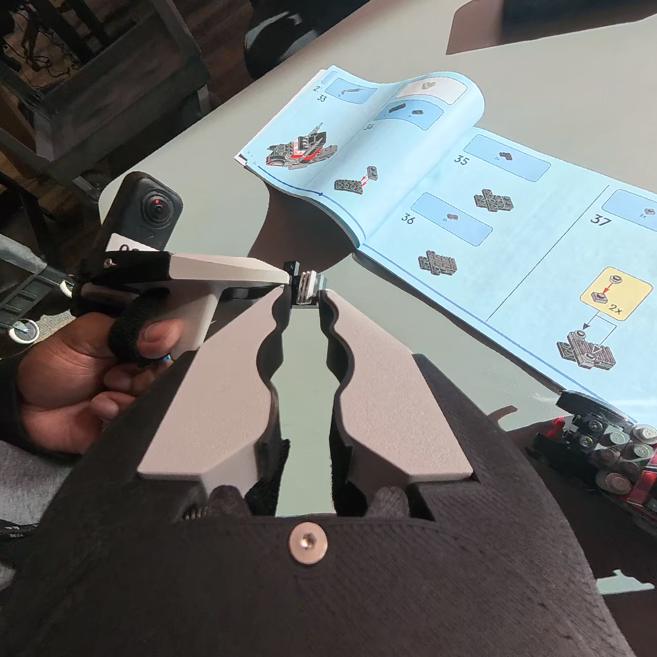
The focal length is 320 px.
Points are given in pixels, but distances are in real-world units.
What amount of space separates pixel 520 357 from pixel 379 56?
0.30m

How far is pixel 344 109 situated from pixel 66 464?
14.11 inches

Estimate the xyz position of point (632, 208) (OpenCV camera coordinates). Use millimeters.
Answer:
(178, -71, 200)

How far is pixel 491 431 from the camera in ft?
0.25

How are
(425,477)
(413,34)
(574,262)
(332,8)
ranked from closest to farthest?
(425,477) → (574,262) → (413,34) → (332,8)

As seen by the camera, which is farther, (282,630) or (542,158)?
(542,158)

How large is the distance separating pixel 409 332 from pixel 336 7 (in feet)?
3.23

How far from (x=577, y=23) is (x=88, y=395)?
43.3 cm

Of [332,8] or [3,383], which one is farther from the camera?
[332,8]

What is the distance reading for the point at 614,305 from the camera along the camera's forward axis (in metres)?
0.19

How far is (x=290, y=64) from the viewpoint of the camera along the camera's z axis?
1.098ft

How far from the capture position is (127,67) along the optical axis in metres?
1.53

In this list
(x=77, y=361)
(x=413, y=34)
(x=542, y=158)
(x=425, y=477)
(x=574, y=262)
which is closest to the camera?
(x=425, y=477)

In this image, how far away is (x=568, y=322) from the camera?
0.19m

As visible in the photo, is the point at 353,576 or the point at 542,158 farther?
the point at 542,158

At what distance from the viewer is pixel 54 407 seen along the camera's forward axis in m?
0.19

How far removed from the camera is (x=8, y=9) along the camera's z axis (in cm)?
161.4

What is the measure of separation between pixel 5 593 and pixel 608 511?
1.006 feet

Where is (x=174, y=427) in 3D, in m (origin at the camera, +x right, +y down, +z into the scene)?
(-0.035, 0.022, 0.071)

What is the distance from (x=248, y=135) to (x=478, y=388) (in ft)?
1.03

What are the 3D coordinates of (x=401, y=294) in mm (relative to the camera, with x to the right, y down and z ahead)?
(49, -24, 224)

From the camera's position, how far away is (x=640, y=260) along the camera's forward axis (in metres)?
0.19

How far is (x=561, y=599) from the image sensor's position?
0.05 m
